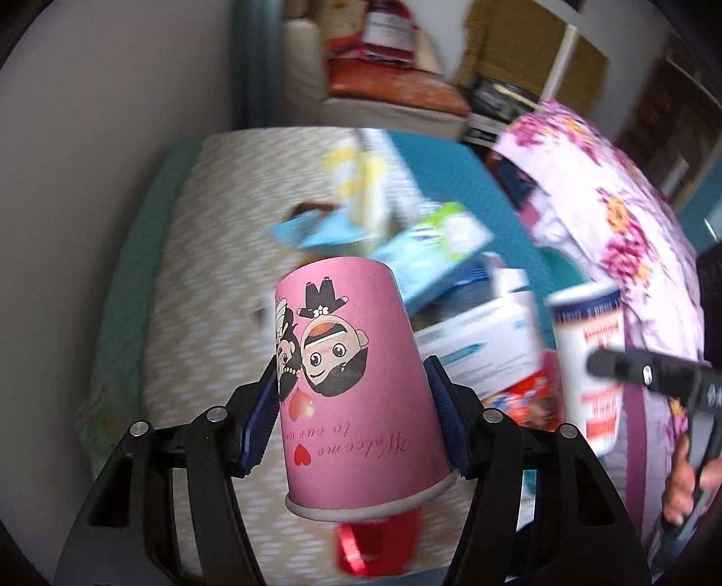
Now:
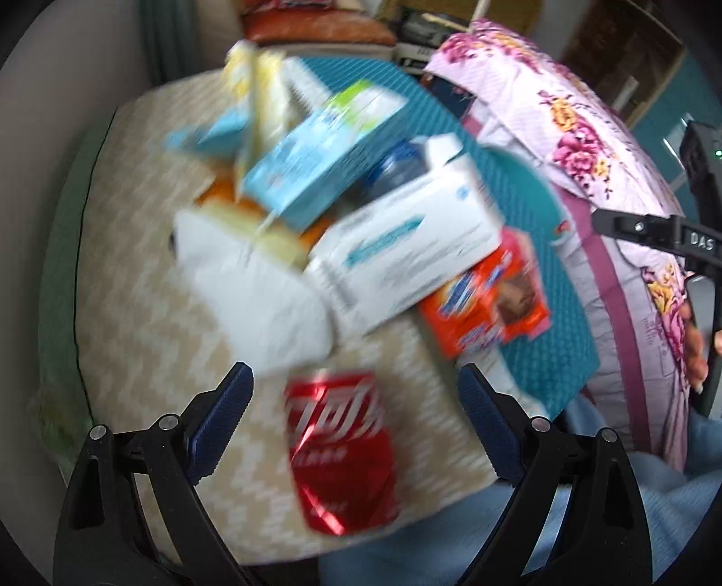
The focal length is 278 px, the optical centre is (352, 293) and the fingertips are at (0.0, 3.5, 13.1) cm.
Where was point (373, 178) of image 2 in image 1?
[448, 295]
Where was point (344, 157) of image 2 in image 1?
[431, 285]
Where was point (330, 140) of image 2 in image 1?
[421, 263]
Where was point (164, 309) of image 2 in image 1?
[242, 370]
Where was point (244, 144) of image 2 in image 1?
[345, 250]
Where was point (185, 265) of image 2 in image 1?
[271, 341]
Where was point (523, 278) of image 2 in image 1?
[549, 400]
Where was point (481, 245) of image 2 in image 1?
[522, 370]
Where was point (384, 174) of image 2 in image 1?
[457, 293]
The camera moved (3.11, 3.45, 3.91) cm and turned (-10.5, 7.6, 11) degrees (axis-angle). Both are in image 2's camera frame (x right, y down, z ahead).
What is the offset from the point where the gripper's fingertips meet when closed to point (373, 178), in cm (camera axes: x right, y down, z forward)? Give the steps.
Match in image 1: (448, 295)
Lens distortion: too large to triangulate
Estimated depth: about 20.3 cm
Right of the camera: about 1.6 cm
Down from the camera: about -9.0 cm
Offset = (right, down, depth) - fingertips = (1.6, -9.0, 20.3) - (0.0, 3.5, 13.1) = (1.6, -12.5, 7.2) cm
Between the fingers? no
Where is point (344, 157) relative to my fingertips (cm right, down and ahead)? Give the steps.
Match in image 1: (431, 285)
Lens distortion: too large to triangulate
Estimated depth: about 16.0 cm
Right of the camera: about -0.6 cm
Down from the camera: about -8.6 cm
Offset = (right, down, depth) - fingertips = (-0.6, -8.6, 16.0) - (0.0, 3.5, 13.1) = (-0.6, -12.1, 2.9) cm
Between the fingers? no
